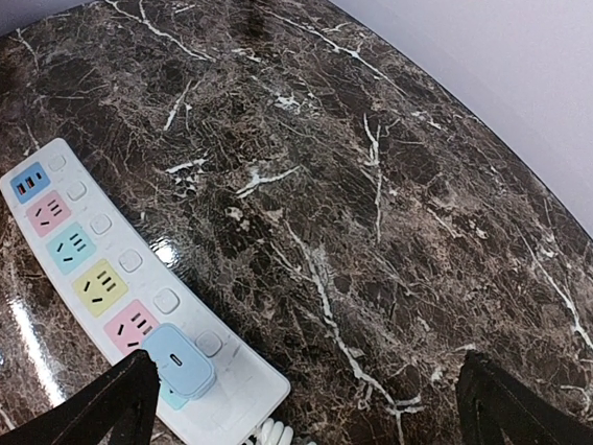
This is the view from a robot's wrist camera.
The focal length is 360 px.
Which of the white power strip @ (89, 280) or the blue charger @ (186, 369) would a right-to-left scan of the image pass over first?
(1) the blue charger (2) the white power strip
1

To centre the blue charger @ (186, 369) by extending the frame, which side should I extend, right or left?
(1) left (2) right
1

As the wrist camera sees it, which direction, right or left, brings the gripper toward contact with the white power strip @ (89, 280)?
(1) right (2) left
2

